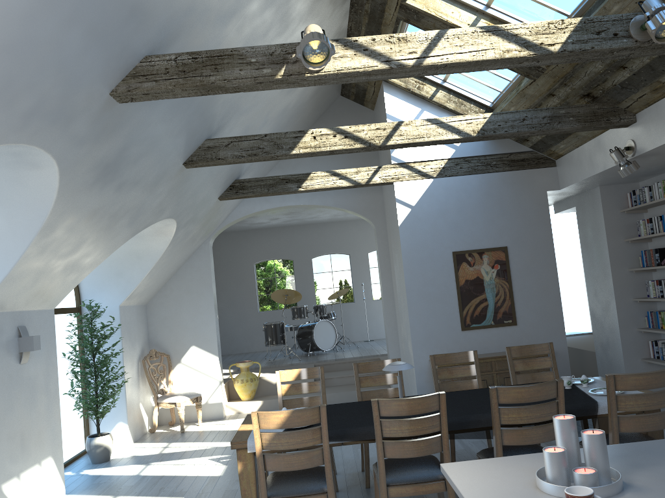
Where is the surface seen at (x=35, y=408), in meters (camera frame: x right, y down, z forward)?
(-2.66, 1.43, 5.15)

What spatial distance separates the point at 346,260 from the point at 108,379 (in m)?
7.85

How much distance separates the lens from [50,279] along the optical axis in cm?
508

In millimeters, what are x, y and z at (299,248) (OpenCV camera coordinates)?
(-799, -24, 14032)

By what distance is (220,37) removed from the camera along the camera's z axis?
14.3 feet

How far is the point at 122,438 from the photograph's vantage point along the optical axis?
7.43m

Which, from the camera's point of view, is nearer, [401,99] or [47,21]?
[47,21]

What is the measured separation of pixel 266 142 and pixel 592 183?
435 centimetres

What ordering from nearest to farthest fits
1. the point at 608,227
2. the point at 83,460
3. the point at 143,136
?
the point at 143,136 → the point at 83,460 → the point at 608,227

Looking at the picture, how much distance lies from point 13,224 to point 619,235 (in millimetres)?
7089

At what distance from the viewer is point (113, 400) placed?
699 cm

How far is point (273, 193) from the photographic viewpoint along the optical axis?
302 inches

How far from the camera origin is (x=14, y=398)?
15.8 ft

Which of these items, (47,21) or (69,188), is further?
(69,188)

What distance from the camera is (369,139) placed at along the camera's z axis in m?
5.72

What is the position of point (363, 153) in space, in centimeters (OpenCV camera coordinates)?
(49, -150, 900)

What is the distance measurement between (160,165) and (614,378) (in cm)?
403

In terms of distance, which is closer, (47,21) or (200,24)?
(47,21)

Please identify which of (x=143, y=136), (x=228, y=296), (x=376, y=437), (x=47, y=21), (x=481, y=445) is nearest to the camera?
(x=47, y=21)

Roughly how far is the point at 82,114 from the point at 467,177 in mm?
5305

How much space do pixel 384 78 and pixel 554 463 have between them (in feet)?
8.83

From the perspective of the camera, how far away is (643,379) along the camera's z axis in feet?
11.7

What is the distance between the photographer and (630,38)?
3.79 metres
